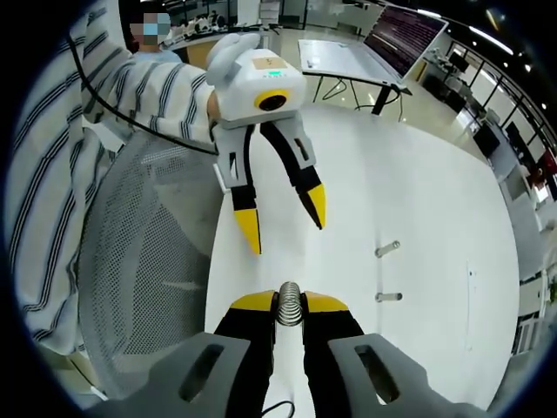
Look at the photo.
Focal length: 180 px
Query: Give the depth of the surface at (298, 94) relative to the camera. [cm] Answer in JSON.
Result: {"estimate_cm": 12.5}
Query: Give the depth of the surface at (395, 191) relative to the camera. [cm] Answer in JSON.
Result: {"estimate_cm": 34.3}
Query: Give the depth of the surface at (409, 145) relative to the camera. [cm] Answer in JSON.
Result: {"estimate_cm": 41.9}
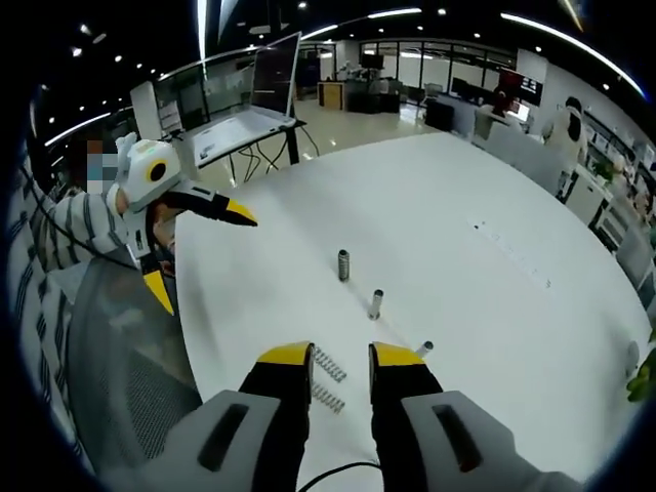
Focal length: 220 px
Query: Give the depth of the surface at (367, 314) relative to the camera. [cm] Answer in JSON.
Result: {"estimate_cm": 28.8}
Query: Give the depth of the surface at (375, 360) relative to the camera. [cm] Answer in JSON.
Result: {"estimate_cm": 8.4}
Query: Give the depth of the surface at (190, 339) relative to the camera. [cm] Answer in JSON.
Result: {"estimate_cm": 25.4}
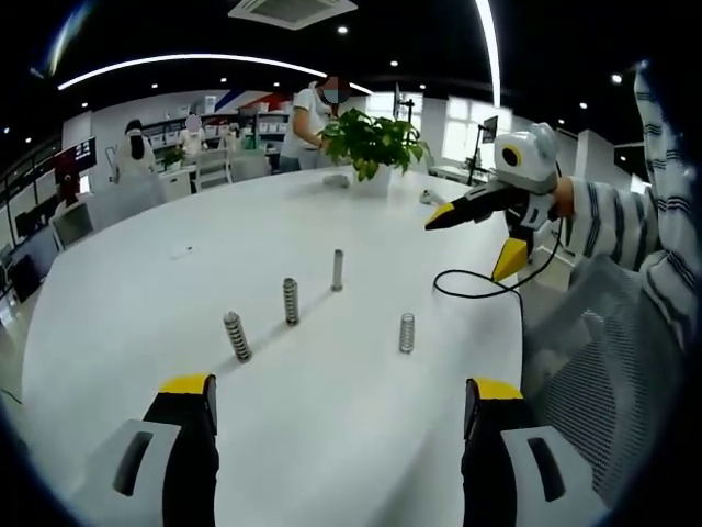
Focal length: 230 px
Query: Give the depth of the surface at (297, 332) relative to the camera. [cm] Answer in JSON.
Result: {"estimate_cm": 25.1}
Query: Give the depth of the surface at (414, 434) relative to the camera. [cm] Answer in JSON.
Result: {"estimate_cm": 15.4}
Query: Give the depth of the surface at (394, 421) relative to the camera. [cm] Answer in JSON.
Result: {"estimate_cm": 16.6}
